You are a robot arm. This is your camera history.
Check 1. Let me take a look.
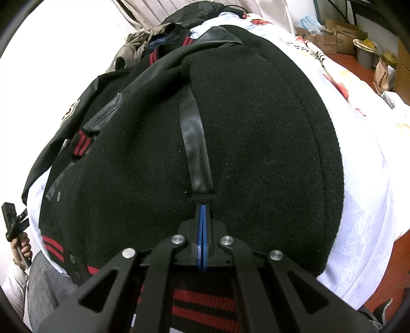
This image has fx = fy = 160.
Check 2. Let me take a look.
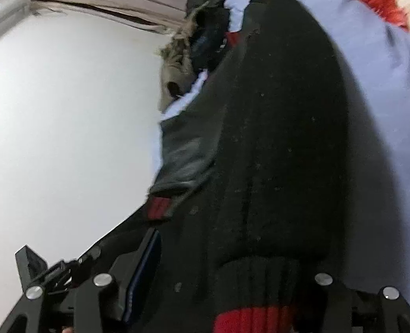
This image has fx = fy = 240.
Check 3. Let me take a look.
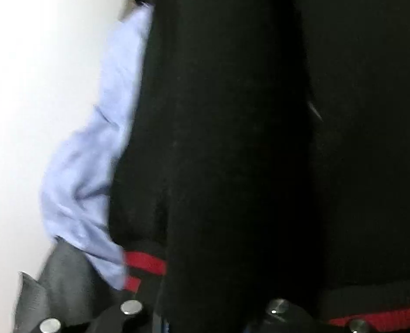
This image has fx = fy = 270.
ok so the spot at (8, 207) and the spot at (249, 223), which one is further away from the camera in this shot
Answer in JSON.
{"value": "spot at (8, 207)"}

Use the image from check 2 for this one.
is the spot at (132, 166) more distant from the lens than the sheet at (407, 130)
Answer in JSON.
{"value": true}

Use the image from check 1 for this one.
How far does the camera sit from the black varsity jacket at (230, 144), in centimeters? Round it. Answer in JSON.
{"value_cm": 11}

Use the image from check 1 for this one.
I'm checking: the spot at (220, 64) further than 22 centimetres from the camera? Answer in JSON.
{"value": false}

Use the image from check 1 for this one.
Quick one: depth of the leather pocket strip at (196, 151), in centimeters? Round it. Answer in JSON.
{"value_cm": 12}

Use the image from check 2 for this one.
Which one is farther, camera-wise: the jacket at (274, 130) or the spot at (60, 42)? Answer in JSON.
{"value": "spot at (60, 42)"}

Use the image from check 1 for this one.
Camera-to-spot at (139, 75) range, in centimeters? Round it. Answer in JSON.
{"value_cm": 37}

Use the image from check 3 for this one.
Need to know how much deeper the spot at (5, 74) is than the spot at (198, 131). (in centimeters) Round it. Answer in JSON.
{"value_cm": 66}

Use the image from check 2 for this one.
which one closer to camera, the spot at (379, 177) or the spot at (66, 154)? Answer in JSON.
{"value": "spot at (379, 177)"}

